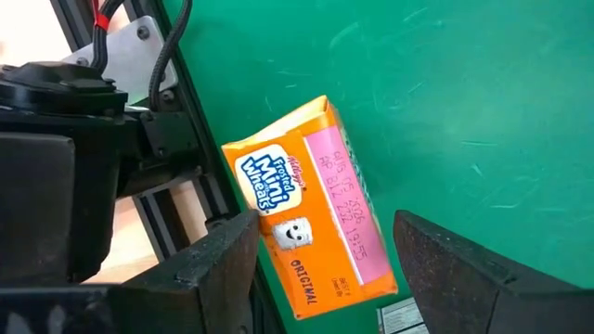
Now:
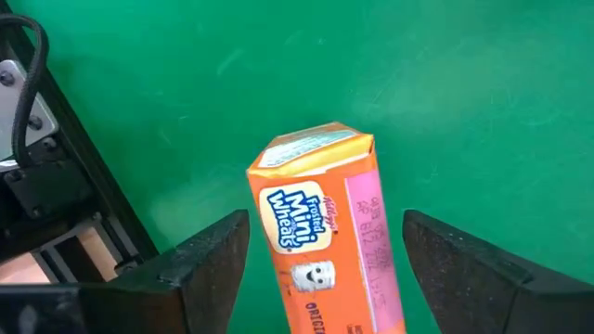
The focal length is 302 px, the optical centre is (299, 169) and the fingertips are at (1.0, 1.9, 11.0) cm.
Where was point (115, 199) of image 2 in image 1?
[213, 157]
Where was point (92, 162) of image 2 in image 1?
[198, 119]
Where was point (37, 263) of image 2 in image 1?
[136, 209]
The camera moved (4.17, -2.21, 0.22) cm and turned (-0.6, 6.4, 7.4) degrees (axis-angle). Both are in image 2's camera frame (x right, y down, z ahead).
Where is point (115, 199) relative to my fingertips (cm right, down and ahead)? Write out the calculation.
Match in image 1: (213, 157)
Lens distortion: small
Without the rotation = (213, 157) rotated by (0.6, -6.4, -7.4) degrees = (174, 167)
Disparity in x = 174 - 115 = 59 px
Pixels from centre = 174 - 299 = -125 px
Depth = (focal length · move right - pixels from centre · move ahead) / disparity = (302 · 4.17 - (-125) · 0.22) / 59 = (1259.34 - (-27.5)) / 59 = 1286.84 / 59 = 21.8 cm
Right of the camera ≈ -13.4 cm
Down from the camera ≈ 2.2 cm
From the fingertips = (right, down, depth) - fingertips = (-13.4, 2.2, 21.8) - (1.0, 1.9, 11.0) = (-14.4, 0.3, 10.8) cm
Between the fingers? no
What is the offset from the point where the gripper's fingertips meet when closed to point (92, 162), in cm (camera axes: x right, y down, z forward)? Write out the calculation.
Match in image 1: (198, 119)
Lens distortion: small
Without the rotation = (198, 119) rotated by (0.6, -6.4, -7.4) degrees = (153, 130)
Disparity in x = 153 - 92 = 61 px
Pixels from centre = 153 - 299 = -146 px
Depth = (focal length · move right - pixels from centre · move ahead) / disparity = (302 · 4.17 - (-146) · 0.22) / 61 = (1259.34 - (-32.12)) / 61 = 1291.46 / 61 = 21.2 cm
Right of the camera ≈ -14.8 cm
Down from the camera ≈ -0.5 cm
From the fingertips = (right, down, depth) - fingertips = (-14.8, -0.5, 21.2) - (1.0, 1.9, 11.0) = (-15.8, -2.4, 10.2) cm
Between the fingers? no
